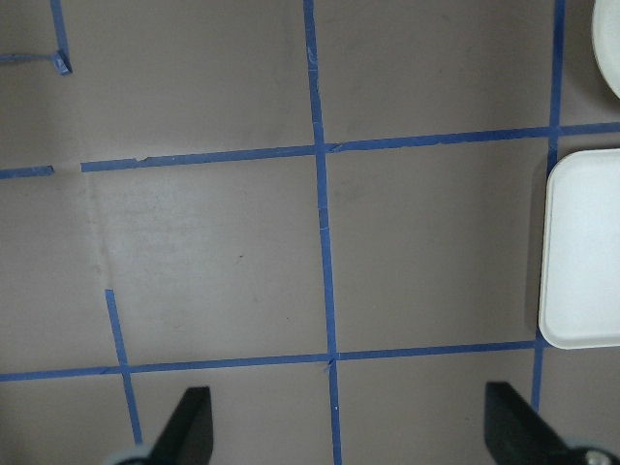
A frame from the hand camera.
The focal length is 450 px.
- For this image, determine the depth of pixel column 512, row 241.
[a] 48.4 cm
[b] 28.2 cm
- a
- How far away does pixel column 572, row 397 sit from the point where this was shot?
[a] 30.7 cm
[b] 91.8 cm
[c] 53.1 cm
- c
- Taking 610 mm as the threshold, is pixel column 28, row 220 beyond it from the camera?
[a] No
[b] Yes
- a
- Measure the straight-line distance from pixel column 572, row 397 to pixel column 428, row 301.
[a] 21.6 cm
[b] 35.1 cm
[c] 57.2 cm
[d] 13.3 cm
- a
